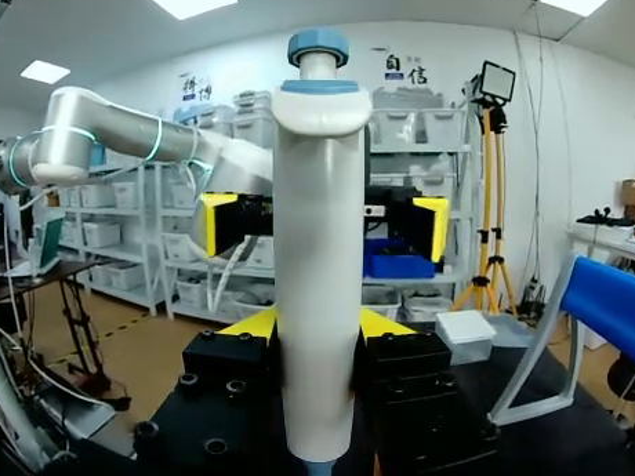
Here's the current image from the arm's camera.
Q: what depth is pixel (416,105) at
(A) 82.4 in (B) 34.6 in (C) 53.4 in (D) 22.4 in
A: (A)
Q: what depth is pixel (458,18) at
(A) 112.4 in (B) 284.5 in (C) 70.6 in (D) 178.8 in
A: (C)
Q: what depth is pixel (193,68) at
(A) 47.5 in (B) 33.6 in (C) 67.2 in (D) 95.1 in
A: (D)
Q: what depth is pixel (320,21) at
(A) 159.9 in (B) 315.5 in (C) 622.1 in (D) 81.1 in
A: (D)
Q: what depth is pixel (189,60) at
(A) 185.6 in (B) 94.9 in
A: (B)
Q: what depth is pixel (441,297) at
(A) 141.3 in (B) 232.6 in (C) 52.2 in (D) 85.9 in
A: (D)
